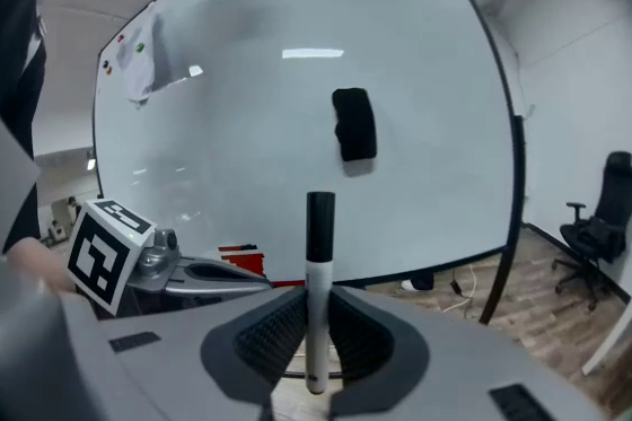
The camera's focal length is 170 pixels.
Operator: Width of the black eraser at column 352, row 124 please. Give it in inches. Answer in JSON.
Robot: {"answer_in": 2.4}
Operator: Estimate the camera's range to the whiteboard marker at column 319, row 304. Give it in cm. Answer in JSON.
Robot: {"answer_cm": 10.1}
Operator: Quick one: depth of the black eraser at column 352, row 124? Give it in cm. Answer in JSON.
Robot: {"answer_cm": 24.3}
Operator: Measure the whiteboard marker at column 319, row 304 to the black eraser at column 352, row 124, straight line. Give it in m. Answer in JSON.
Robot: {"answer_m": 0.240}
